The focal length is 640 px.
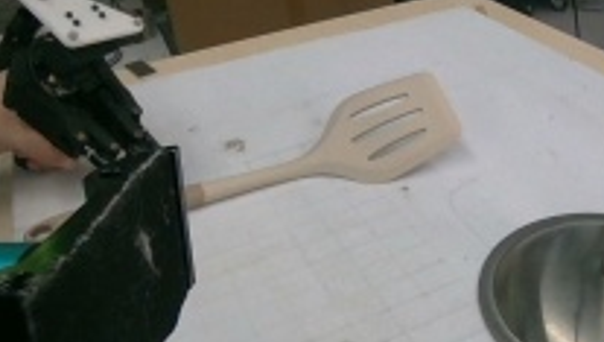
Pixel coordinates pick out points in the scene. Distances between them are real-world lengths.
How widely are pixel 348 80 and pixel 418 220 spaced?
231 mm

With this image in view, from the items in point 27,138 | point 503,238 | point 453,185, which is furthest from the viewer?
point 27,138

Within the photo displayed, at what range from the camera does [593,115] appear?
1.641ft

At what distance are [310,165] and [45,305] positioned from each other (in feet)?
1.370

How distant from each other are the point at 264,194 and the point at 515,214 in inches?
6.99

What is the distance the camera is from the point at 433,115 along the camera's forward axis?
1.567 ft

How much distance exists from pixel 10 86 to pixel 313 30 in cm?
37.0

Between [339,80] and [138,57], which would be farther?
[138,57]

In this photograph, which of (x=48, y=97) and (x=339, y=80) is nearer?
(x=48, y=97)

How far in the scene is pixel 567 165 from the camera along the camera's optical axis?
44.5cm

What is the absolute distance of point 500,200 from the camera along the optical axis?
42.3 centimetres

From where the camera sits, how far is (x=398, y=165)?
0.462 metres

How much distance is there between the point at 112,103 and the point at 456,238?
261mm

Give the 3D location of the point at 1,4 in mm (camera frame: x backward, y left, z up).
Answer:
(-2748, 1221, 687)

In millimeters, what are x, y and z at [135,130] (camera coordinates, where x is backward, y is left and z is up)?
(-472, 117, 30)

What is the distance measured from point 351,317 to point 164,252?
0.274m

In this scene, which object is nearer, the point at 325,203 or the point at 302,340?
the point at 302,340

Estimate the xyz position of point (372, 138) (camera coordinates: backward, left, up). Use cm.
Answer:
(-48.4, -5.5, 2.5)

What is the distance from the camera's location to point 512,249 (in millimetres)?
372

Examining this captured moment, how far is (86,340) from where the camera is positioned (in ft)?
0.239

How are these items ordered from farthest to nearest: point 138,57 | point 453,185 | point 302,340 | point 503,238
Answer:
point 138,57 → point 453,185 → point 503,238 → point 302,340

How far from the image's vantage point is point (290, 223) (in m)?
0.433

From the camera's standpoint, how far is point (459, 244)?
0.390 meters
